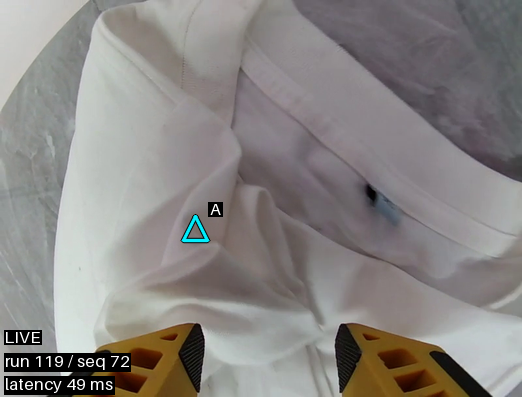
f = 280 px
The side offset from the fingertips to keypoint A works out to 2.9 cm left.
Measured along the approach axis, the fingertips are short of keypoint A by 2.6 cm.
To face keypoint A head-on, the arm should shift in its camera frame up.
